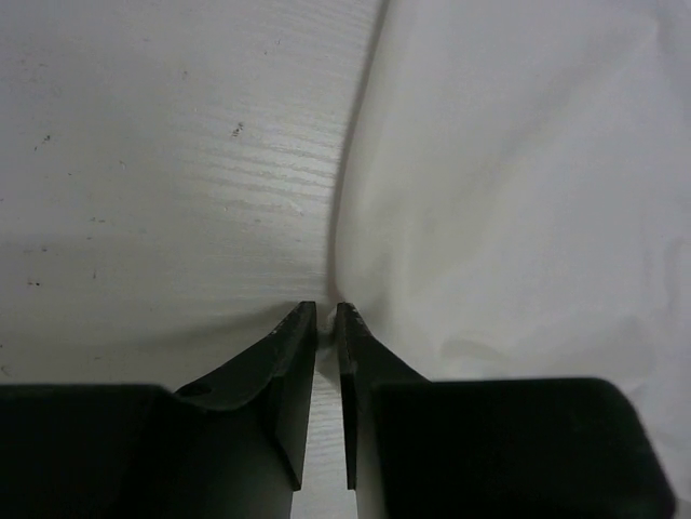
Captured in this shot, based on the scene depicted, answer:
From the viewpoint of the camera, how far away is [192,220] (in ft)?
0.46

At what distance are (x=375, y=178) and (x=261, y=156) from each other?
4.4cm

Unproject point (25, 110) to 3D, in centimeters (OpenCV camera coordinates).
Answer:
(-9.0, -4.4, 12.0)

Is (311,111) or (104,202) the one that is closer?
(104,202)

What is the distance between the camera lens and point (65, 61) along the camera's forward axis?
122 millimetres

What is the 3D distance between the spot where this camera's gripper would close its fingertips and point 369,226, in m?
0.04

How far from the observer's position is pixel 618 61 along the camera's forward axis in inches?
8.09

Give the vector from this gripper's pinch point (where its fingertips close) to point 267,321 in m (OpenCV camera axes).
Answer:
(-0.020, 0.003, 0.001)

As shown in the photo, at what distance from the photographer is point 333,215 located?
0.16m

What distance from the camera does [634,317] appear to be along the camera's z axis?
0.742ft

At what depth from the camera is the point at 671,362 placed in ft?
0.79

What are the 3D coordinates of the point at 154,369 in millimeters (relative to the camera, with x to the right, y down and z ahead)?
(-60, 34, 138)

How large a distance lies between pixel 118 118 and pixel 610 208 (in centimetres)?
22.3

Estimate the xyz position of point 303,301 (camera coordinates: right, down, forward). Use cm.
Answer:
(-1.2, 1.3, 15.5)

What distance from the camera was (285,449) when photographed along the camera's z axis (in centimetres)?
8.4

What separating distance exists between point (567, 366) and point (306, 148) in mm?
167

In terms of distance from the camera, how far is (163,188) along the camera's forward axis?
0.14m

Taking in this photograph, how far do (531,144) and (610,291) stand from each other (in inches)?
3.61

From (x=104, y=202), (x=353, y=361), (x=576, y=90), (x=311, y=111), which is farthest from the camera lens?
(x=576, y=90)

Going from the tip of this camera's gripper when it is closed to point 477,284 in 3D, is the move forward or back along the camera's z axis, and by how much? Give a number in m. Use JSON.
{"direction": "forward", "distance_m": 0.034}

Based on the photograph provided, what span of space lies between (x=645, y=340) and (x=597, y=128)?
0.12 metres

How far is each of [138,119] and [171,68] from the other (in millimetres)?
19

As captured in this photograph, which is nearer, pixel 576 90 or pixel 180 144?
pixel 180 144

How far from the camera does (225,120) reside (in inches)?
5.51

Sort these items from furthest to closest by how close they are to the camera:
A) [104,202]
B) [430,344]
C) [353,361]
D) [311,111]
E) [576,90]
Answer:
[576,90], [430,344], [311,111], [104,202], [353,361]

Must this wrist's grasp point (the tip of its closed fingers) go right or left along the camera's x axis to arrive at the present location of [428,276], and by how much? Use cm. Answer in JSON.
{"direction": "right", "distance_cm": 4.2}

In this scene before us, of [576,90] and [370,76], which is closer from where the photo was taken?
[370,76]
